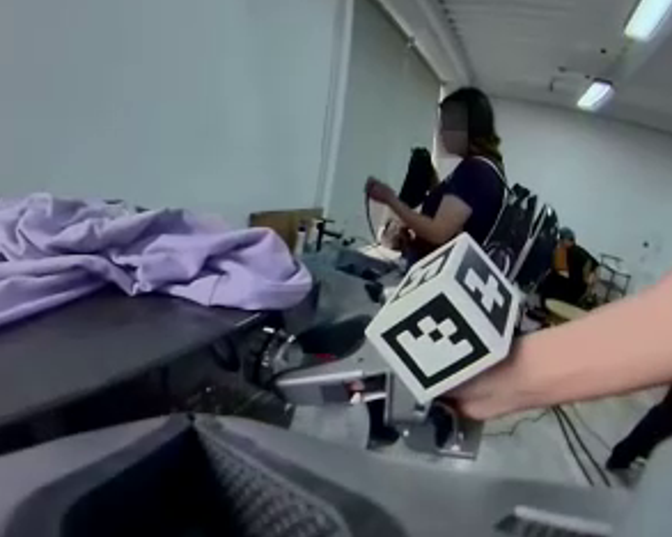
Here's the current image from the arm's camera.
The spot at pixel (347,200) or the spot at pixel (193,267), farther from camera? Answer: The spot at pixel (347,200)
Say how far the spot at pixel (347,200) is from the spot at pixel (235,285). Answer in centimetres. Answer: 232.0 centimeters
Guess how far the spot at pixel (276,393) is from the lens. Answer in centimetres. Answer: 30.3 centimeters
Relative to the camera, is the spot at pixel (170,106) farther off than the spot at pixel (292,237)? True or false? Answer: False
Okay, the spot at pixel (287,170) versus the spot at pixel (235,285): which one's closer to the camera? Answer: The spot at pixel (235,285)
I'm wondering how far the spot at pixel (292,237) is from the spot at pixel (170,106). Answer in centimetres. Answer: 89.6 centimeters
